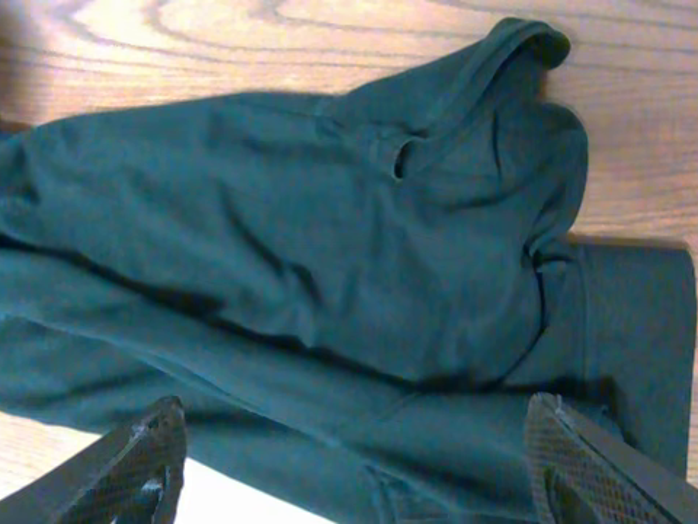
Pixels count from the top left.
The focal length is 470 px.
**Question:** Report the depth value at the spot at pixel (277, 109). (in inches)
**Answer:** 14.4

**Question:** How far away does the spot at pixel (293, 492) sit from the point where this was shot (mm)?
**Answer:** 323

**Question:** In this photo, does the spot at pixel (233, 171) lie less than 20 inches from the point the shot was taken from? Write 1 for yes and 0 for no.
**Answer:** 1

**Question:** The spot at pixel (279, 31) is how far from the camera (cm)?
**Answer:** 37.3

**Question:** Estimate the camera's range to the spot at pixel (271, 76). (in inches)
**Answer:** 14.6

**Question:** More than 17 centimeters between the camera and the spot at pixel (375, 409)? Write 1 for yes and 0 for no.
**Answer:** 1

